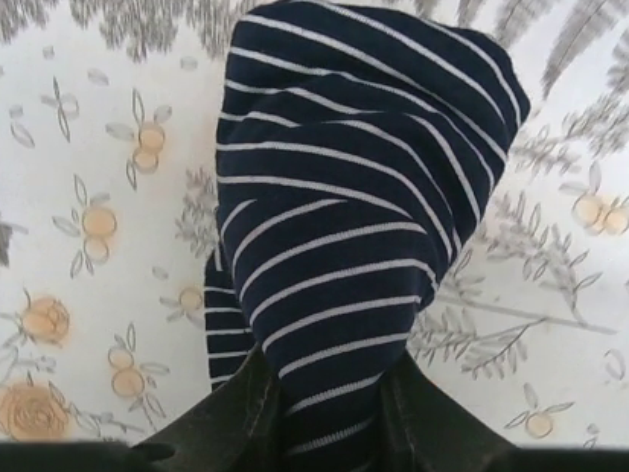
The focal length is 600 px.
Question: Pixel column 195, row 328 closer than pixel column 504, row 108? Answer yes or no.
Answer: no

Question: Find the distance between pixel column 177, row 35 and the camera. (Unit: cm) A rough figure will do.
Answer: 21

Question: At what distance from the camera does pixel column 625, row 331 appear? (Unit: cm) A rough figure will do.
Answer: 20

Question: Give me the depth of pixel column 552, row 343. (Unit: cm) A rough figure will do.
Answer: 20

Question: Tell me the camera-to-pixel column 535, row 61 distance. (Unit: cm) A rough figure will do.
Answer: 19

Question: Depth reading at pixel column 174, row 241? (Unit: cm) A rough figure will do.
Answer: 22

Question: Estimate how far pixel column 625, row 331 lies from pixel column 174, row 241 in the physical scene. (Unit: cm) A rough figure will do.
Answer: 16

